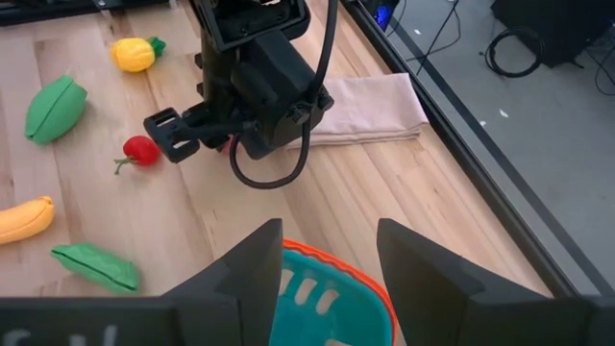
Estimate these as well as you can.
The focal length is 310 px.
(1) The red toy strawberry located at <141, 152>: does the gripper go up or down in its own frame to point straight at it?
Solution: Down
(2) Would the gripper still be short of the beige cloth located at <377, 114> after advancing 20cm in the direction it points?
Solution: Yes
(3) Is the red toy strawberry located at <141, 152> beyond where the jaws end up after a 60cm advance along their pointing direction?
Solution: No
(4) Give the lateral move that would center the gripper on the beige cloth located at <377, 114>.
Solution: Right 10.1cm
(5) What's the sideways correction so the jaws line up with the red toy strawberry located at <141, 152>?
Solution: Left 21.5cm
